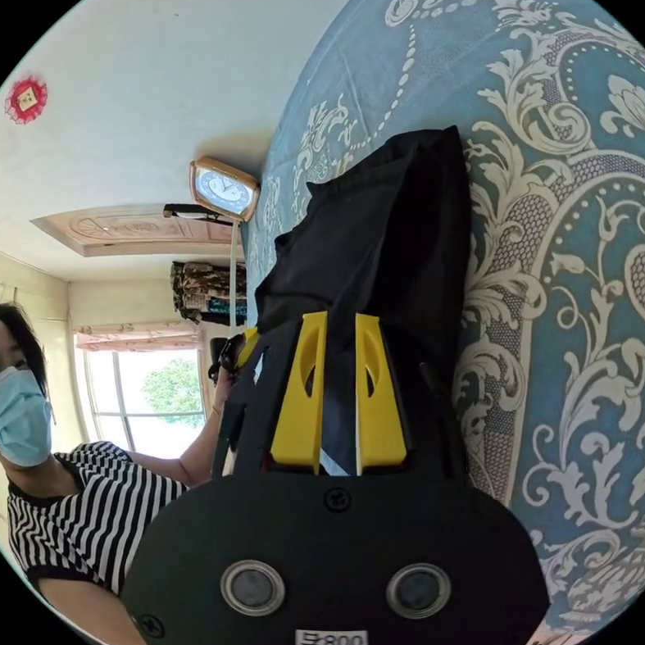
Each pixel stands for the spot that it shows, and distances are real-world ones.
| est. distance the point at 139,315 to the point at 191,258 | 1.47m |
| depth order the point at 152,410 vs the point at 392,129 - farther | The point at 152,410 |
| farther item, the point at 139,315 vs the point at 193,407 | The point at 193,407 |
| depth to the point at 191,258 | 2.30m |
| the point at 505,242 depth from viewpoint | 0.10m |
